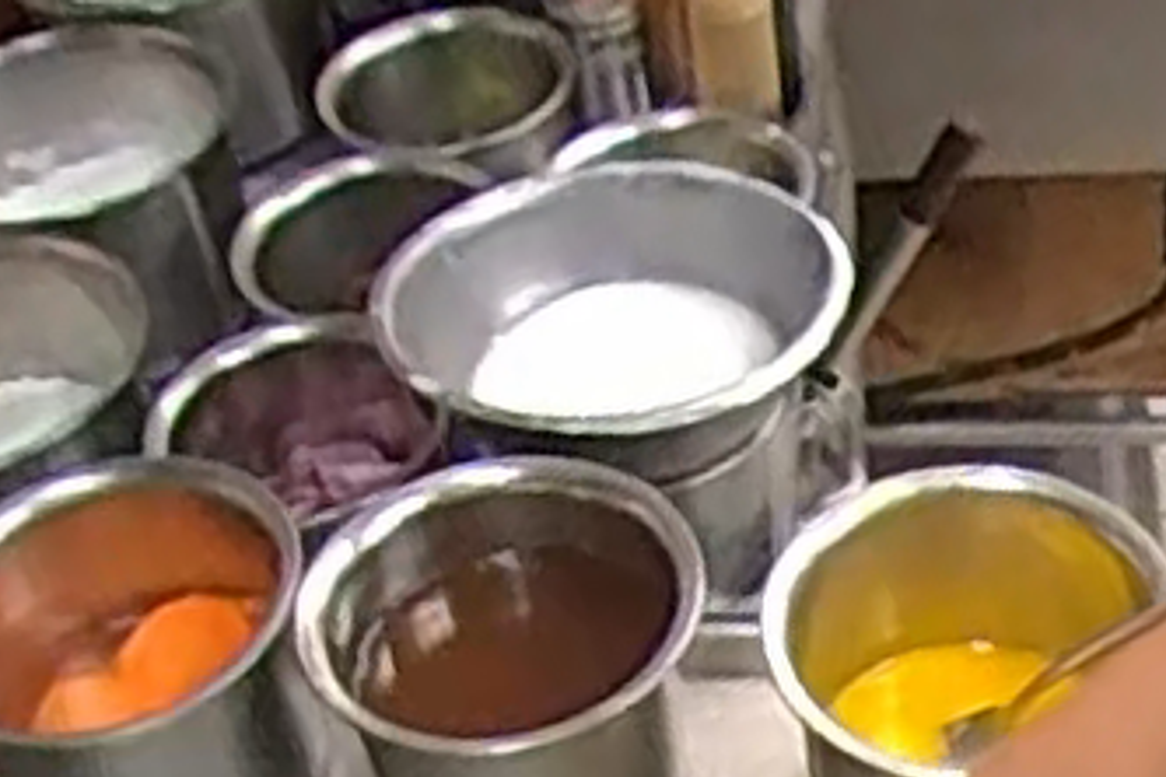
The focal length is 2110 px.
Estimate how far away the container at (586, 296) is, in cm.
77.1
